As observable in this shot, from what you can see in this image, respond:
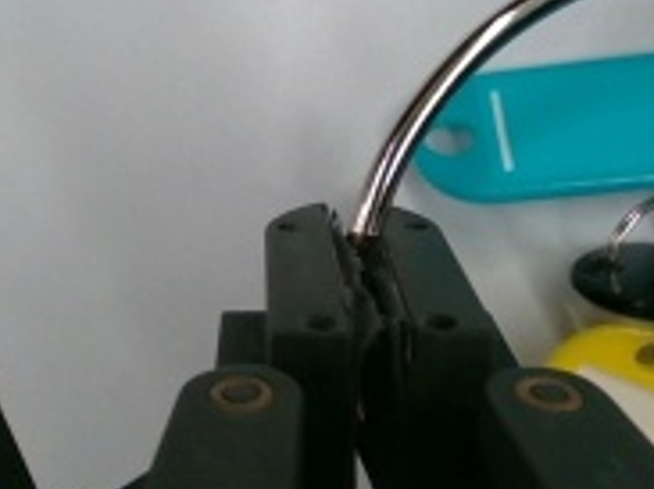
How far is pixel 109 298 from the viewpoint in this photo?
0.125 m

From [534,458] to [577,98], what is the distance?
0.059 m

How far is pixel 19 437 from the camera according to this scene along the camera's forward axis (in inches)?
5.01

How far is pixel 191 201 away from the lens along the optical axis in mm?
123

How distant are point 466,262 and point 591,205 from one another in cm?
2.0

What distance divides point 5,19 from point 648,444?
11.3 cm

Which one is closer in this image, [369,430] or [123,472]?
[369,430]

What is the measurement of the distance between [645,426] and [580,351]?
12 millimetres

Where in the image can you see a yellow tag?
(630, 394)

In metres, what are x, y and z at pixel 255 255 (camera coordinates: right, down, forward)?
(-0.011, 0.002, 0.122)

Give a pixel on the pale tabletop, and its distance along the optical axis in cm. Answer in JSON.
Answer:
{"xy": [116, 12], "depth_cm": 12.3}

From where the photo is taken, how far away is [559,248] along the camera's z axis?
4.57 inches

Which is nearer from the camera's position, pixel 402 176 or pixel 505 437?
pixel 505 437

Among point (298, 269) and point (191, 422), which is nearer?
point (191, 422)

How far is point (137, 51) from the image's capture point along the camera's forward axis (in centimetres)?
12.3

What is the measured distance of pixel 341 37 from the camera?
11.9cm

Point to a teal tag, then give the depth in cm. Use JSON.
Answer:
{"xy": [598, 123], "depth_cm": 10.5}

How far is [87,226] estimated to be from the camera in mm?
125

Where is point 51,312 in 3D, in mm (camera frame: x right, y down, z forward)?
(-46, 11, 126)

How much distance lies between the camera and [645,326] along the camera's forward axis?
101 millimetres
